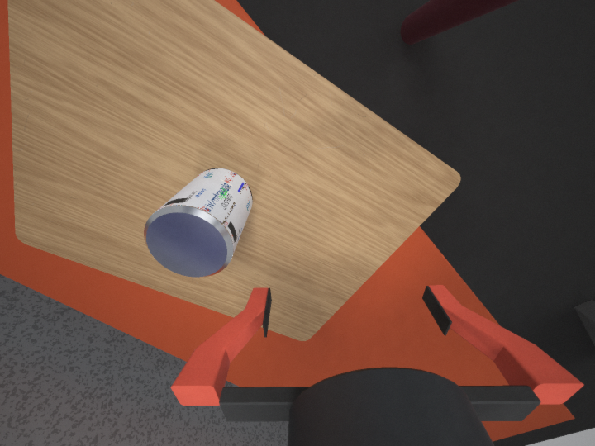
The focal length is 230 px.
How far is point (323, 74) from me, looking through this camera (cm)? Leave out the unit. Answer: 88.5
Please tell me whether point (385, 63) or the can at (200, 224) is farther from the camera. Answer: point (385, 63)
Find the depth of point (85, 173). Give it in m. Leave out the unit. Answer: 0.273
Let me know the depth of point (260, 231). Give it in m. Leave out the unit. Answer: 0.314
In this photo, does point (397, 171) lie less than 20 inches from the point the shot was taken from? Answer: Yes
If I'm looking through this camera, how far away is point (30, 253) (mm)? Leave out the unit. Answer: 331
